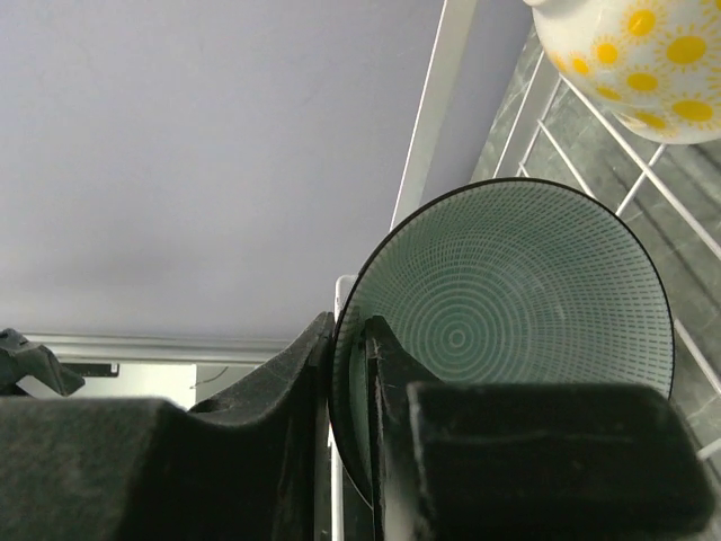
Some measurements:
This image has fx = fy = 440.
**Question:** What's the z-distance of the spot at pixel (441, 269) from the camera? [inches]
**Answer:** roughly 6 inches

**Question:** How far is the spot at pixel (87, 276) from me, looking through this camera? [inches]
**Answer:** roughly 23 inches

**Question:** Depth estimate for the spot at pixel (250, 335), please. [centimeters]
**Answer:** roughly 72 centimeters

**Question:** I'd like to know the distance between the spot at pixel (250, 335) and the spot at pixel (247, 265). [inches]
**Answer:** roughly 7 inches

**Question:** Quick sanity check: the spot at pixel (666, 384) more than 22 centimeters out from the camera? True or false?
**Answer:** false

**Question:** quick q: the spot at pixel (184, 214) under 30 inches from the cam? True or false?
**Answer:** true

